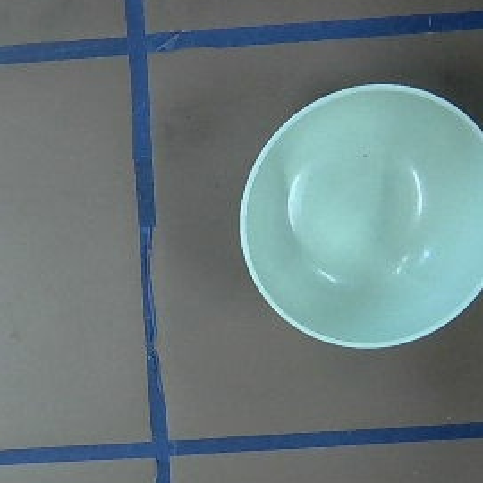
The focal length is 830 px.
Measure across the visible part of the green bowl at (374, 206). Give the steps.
Real size ≈ 13.5 cm
Opposite edges: (278, 312), (470, 120)
Size in the image = sqrt((470 - 278)^2 + (312 - 120)^2) = 272 px
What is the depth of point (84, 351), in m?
0.496
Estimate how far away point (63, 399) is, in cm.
50.3
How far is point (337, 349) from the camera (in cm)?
49.4
